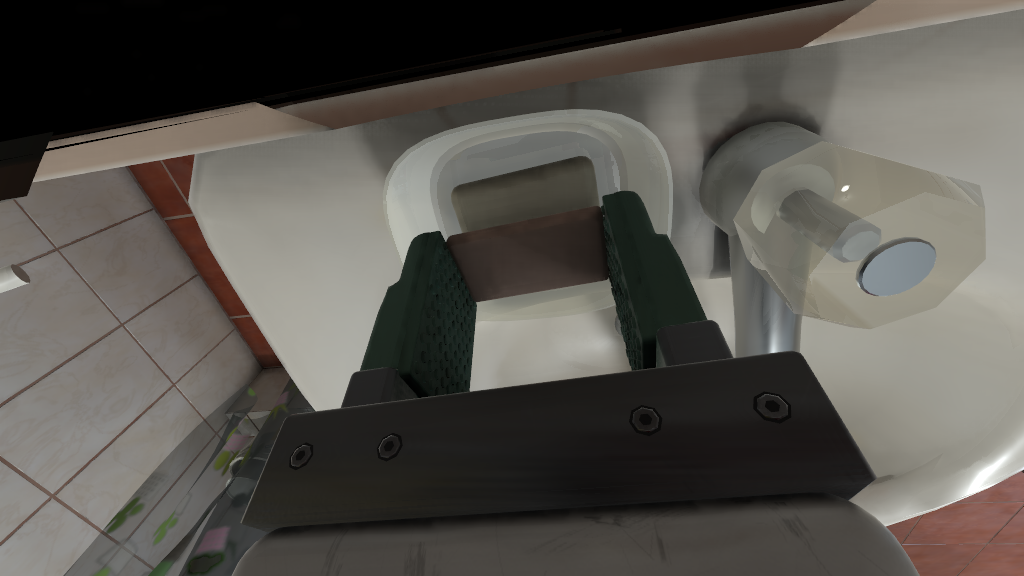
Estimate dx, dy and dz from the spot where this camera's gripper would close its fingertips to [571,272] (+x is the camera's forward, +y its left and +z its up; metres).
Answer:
(0.000, -0.014, -0.005)

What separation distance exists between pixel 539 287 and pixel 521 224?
0.027 meters

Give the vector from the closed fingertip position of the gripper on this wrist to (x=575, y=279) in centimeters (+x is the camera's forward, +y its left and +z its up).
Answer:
(0.2, -1.5, -0.8)

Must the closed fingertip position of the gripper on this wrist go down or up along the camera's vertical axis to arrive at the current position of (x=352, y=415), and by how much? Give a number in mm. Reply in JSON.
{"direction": "down", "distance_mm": 35}

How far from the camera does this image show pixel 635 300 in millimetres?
84

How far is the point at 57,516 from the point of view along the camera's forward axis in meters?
0.769

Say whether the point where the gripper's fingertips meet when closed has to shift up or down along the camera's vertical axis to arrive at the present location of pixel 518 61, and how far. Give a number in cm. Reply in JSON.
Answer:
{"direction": "up", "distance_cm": 2.1}

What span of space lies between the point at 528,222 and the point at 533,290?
28 millimetres

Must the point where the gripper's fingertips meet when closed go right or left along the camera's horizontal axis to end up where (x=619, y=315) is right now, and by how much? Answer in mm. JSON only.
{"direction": "right", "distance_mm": 27}

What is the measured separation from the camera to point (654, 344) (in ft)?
0.256

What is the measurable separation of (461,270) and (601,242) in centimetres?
4.7

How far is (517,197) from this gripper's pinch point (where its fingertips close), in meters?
0.031

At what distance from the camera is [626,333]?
10.3 cm

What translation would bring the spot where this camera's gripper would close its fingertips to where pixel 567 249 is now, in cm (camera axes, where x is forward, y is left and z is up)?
(-0.8, -1.1, 0.2)

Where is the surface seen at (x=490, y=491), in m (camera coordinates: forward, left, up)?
(0.058, 0.003, -0.031)

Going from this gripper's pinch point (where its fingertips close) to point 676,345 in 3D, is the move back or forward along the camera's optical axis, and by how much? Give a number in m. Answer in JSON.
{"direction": "back", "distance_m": 0.059}

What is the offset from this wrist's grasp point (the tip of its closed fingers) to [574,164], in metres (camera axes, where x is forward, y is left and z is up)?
(0.012, -0.017, 0.035)

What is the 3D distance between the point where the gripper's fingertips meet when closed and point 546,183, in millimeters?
33

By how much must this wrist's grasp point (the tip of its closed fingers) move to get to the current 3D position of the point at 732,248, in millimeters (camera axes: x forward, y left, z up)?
(21, -80, 5)

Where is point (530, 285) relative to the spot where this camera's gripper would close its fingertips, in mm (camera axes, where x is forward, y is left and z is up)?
(4, 0, -10)
